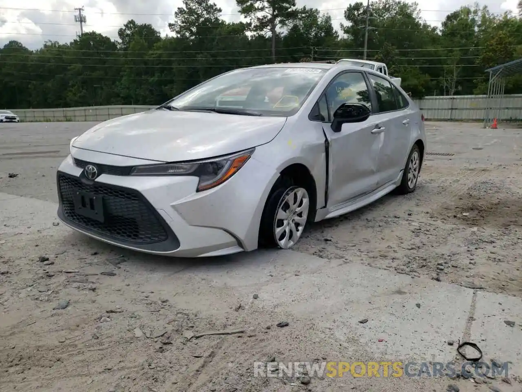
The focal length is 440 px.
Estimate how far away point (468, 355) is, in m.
2.363
